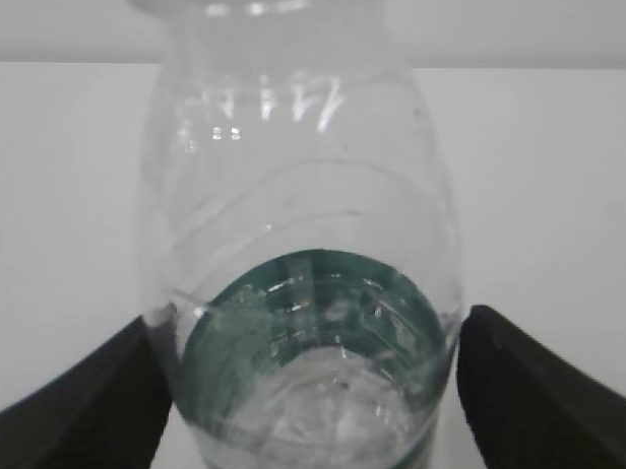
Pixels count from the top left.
- Camera distance of the surface at column 442, row 141?
- Approximately 302 millimeters.
- what is distance of the surface at column 76, row 408 to the camera
- Approximately 77 millimeters.
- Determine whether the surface at column 479, row 373 is located at a distance greater than 160 millimeters from the camera.
- No.
